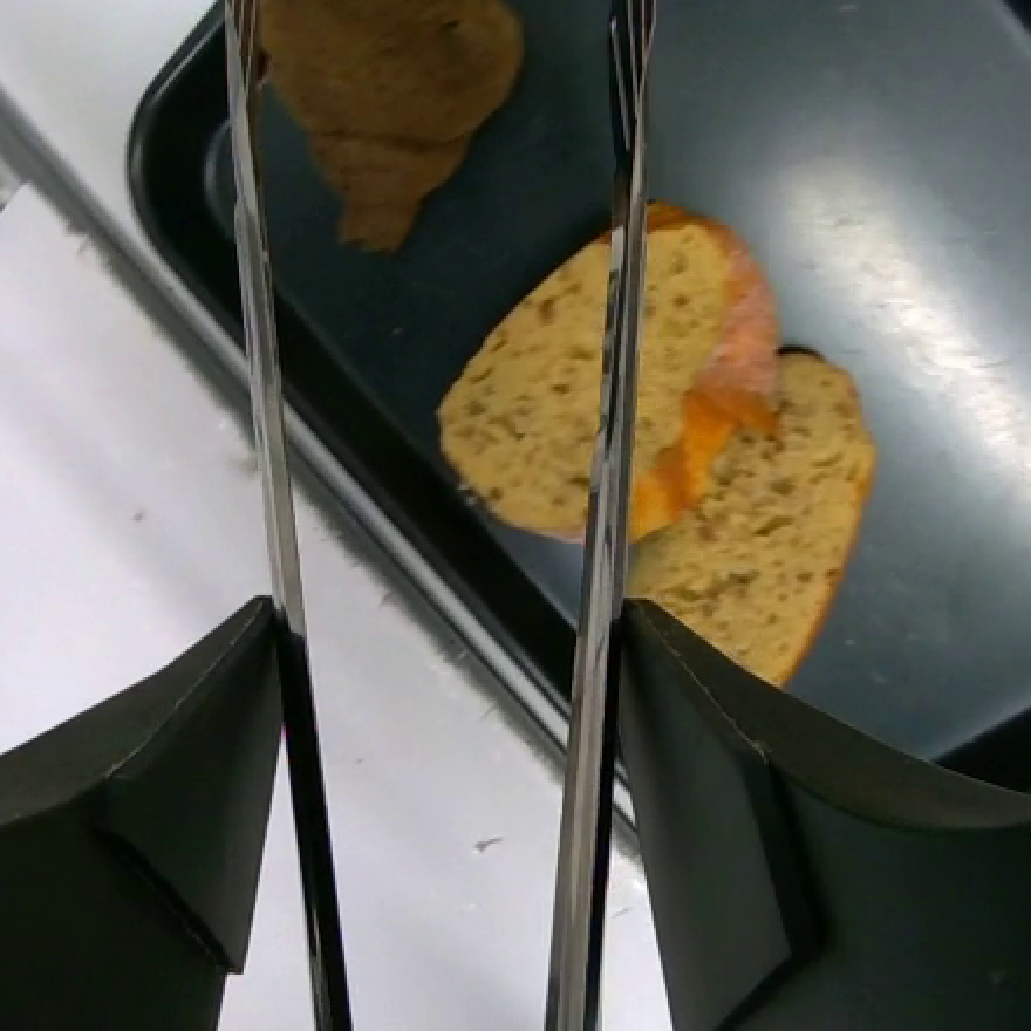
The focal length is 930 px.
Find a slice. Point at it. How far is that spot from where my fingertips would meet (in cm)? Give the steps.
Where the fingertips would meet: at (449, 614), depth ≈ 14.9 cm
Slice: at (748, 568), depth ≈ 26.8 cm
Ahead = object depth - fingertip depth = 26.8 - 14.9 = 11.9 cm
Right of the fingertips ≈ 8.5 cm
Down from the fingertips ≈ 0.4 cm
Distance = √(ahead² + right² + down²) = √(11.9² + 8.5² + 0.4²) = 14.6 cm
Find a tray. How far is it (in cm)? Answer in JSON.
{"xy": [943, 123], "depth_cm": 25.1}
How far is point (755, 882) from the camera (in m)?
0.080
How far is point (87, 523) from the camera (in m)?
0.347
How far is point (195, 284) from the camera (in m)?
0.297
